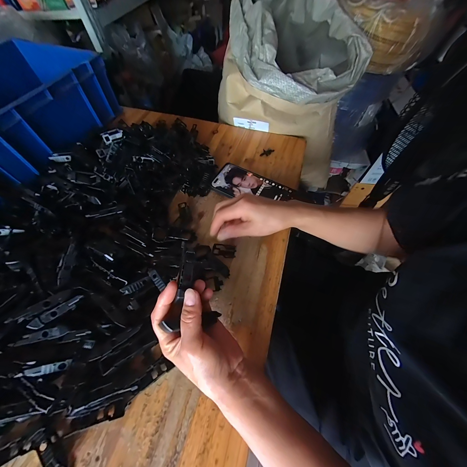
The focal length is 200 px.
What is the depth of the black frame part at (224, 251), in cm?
33.4
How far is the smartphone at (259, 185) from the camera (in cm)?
38.9
